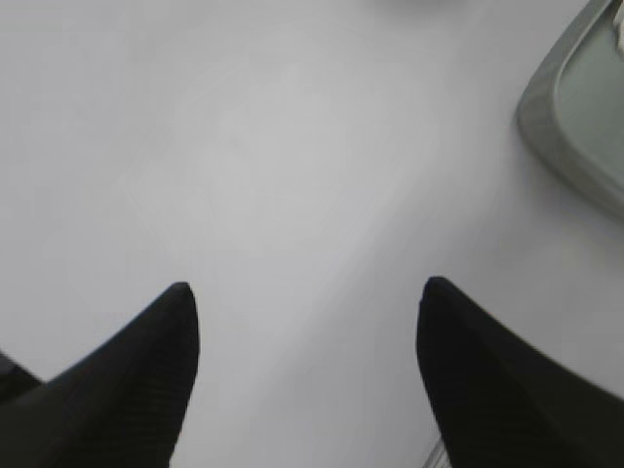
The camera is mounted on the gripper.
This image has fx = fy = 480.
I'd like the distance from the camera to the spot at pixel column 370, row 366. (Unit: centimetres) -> 32.9cm
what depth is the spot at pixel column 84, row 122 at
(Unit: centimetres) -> 32.6cm
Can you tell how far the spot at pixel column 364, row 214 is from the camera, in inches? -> 12.5in
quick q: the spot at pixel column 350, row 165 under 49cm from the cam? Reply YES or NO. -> YES
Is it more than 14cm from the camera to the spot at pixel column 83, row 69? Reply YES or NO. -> YES
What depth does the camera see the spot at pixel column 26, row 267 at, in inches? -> 13.5in
